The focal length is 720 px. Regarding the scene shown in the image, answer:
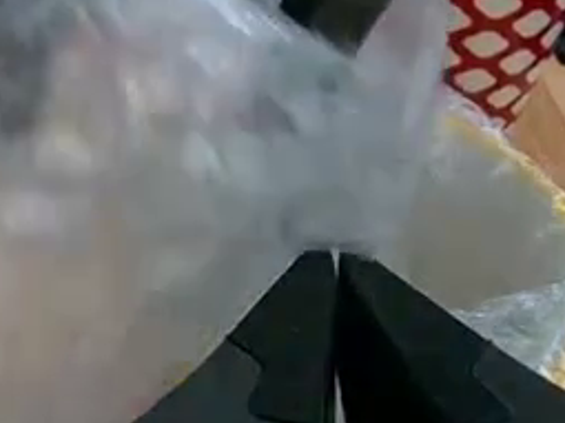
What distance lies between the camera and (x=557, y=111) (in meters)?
0.343

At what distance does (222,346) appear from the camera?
0.075 m

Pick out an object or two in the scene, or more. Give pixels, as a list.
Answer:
- bubble wrap (340, 211)

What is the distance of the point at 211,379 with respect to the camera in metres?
0.067

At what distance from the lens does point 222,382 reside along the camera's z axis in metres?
0.067

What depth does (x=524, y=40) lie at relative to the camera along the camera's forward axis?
27.2 cm

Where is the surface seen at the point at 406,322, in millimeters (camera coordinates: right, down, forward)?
(14, 12, 81)

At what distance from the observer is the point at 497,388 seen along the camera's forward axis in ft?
0.217

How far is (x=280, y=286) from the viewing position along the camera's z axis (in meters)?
0.092

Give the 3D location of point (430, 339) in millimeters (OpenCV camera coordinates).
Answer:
(15, 13, 76)

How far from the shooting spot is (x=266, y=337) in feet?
0.252
